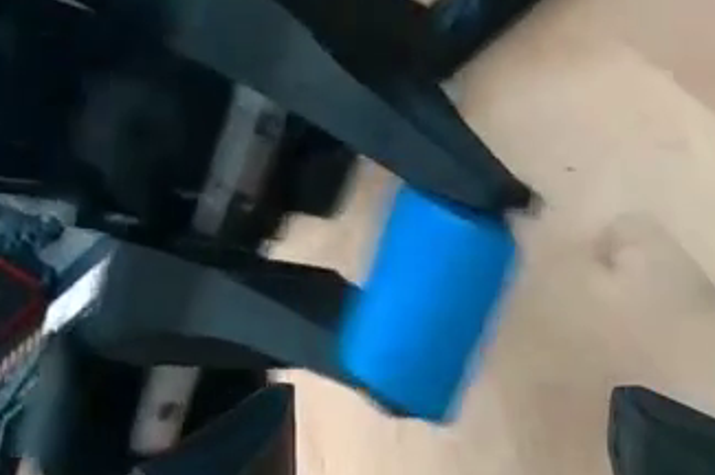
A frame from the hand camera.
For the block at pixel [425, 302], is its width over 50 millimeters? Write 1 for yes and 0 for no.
0

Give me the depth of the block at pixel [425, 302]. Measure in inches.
4.1 inches.

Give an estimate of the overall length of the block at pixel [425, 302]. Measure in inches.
1.3 inches.

